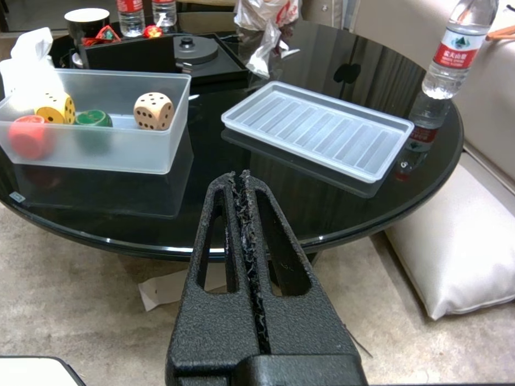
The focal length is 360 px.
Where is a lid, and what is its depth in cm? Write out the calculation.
Pixel: (317, 129)
Edge pixels: (239, 102), (396, 154)
Size in pixels = √((396 − 239)² + (154 − 102)²) = 165 px
Physical size ≈ 26.4 cm
Depth = focal length × physical size ÷ size in pixels = 360 × 26.4 ÷ 165 = 57.6 cm
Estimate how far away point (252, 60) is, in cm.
73.7
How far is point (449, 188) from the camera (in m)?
0.882
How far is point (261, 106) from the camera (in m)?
0.641
